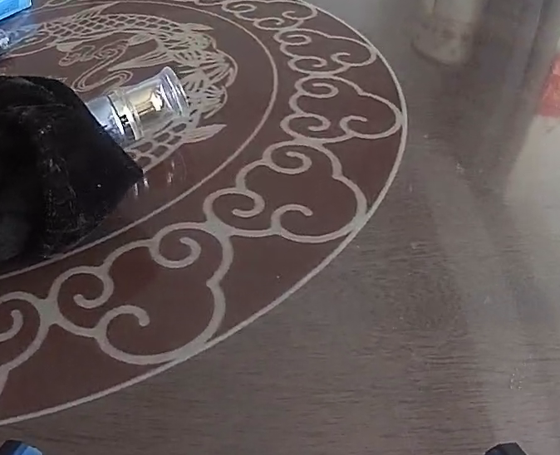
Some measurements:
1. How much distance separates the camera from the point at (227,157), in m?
0.192 metres.
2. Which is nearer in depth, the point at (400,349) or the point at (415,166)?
The point at (400,349).
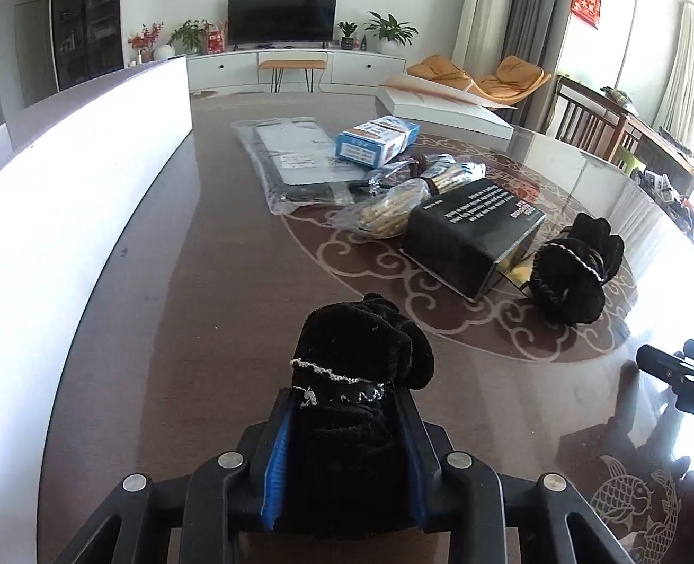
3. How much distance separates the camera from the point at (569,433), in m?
0.123 metres.
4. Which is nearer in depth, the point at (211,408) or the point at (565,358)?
The point at (211,408).
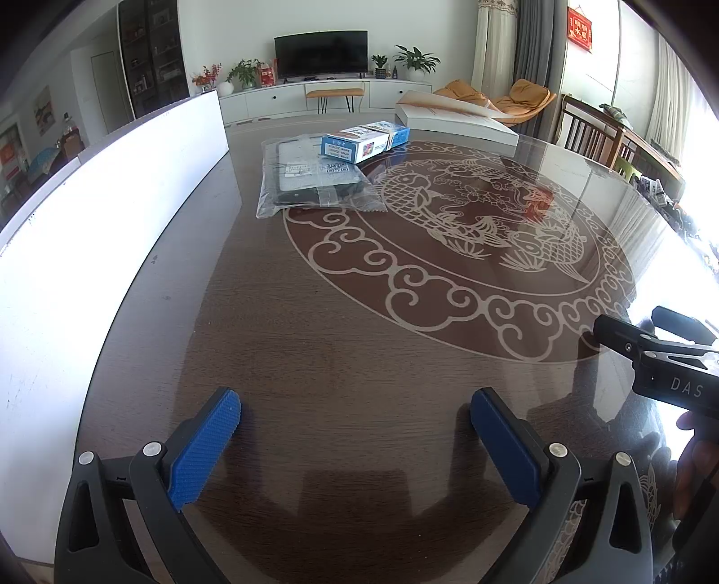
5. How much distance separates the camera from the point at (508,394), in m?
0.110 metres.
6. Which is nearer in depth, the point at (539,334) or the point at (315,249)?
The point at (539,334).
